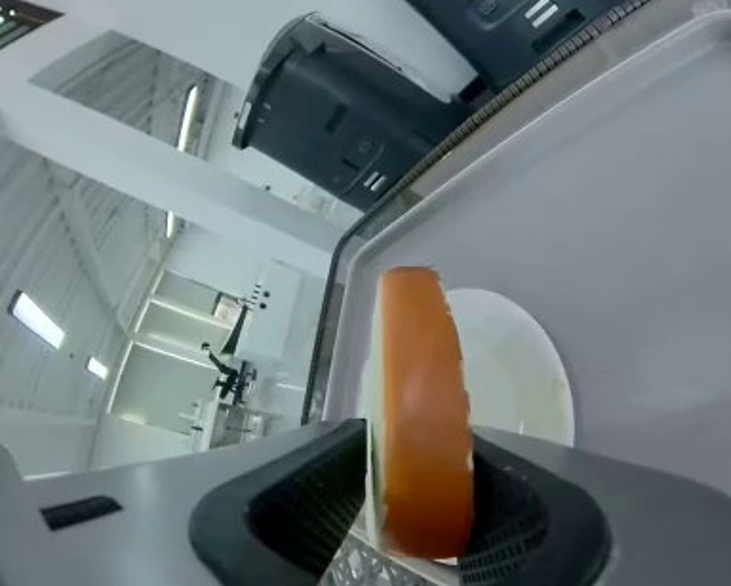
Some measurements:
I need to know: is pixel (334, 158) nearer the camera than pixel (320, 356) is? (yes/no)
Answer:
No
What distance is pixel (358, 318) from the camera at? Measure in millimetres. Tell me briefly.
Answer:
302 mm or so.
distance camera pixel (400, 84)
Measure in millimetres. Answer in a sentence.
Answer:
Its depth is about 1013 mm.
